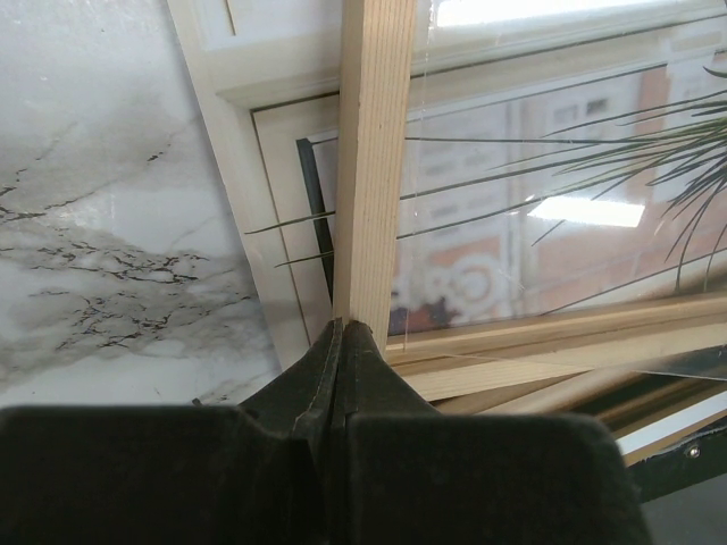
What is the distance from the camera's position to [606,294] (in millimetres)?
215

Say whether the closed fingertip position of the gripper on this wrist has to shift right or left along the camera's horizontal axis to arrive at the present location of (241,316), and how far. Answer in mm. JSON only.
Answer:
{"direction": "left", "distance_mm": 40}

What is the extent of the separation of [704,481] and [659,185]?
0.289 meters

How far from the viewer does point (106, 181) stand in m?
0.132

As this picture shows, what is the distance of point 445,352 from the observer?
0.612 ft

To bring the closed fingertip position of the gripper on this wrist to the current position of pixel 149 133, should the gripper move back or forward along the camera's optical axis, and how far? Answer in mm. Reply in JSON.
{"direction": "back", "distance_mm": 19}

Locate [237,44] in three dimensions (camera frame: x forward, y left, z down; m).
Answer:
(0.128, 0.037, -0.067)

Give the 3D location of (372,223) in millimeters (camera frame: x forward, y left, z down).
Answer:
(138, -2, -17)

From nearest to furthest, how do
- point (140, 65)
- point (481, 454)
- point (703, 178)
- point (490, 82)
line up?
point (481, 454) → point (140, 65) → point (490, 82) → point (703, 178)

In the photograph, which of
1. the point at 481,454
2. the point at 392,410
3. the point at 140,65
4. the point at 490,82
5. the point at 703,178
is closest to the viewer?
the point at 481,454

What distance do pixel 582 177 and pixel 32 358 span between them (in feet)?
0.705

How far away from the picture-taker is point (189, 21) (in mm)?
121

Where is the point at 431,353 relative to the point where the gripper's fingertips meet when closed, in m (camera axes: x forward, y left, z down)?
(0.036, -0.033, 0.013)

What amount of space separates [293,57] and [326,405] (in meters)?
0.105

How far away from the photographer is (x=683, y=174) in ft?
0.658

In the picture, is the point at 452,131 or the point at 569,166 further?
the point at 569,166

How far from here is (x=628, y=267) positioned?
213 millimetres

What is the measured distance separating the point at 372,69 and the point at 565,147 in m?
0.094

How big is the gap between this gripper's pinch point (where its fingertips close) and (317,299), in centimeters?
2.7

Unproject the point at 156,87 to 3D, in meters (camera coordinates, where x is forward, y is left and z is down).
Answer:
(0.126, 0.060, -0.054)

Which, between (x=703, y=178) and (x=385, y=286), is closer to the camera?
(x=385, y=286)

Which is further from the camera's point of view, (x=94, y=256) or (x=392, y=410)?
(x=94, y=256)

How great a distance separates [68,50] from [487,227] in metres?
0.147

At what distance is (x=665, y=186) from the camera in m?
0.200

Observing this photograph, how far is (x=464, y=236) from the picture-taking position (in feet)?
0.576

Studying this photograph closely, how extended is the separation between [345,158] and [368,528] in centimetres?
12.1

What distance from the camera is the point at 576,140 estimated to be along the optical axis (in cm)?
17.4
